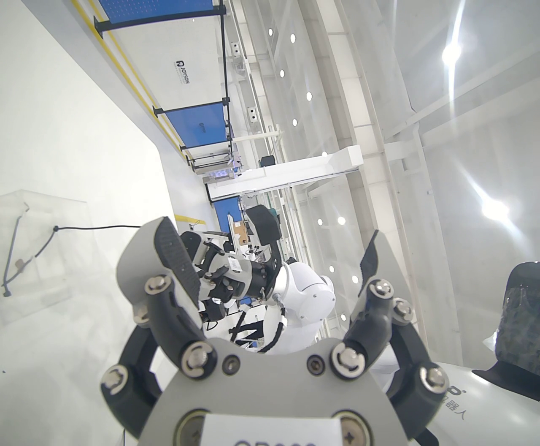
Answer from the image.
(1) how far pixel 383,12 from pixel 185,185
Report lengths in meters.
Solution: ~4.673 m
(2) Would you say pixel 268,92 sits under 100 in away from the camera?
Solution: no
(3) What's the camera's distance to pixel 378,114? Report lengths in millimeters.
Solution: ~4173 mm
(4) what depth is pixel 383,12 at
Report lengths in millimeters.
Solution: ~3209 mm
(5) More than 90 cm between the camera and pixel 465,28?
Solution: yes
